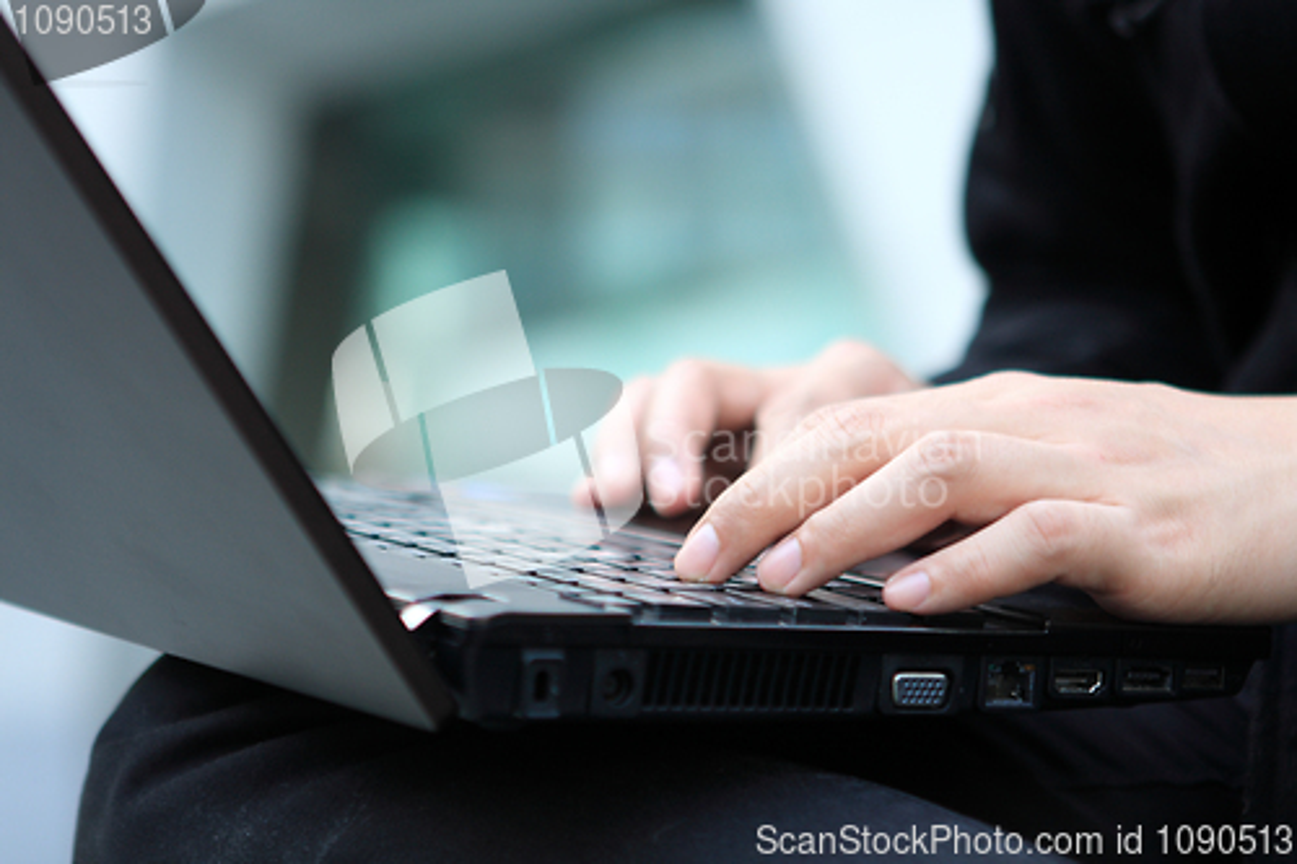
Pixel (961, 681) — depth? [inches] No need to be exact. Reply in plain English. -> The range from the camera to pixel (961, 681) is 13 inches.
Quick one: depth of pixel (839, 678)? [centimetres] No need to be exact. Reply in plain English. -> The distance between the lens and pixel (839, 678) is 31 centimetres.
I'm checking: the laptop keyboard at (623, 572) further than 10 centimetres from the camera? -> Yep.
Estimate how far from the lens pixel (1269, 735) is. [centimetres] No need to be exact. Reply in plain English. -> In camera coordinates, pixel (1269, 735) has a depth of 38 centimetres.
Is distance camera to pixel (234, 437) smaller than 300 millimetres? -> Yep.
